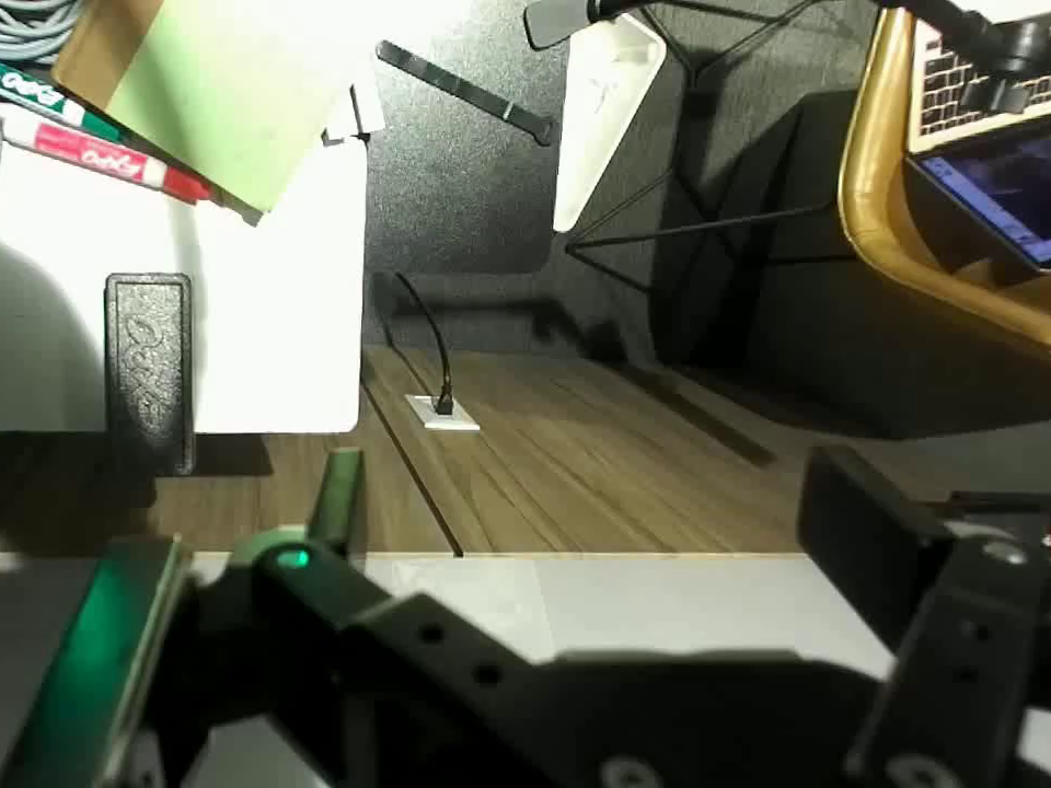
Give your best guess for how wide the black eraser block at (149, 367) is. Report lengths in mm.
52 mm.
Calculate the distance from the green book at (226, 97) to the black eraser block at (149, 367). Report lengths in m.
0.167 m.
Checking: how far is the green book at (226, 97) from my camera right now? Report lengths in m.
0.470 m.
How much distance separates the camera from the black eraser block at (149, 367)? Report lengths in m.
0.493 m.
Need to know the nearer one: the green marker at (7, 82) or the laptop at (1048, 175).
The green marker.
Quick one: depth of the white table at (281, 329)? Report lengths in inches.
20.6 in.
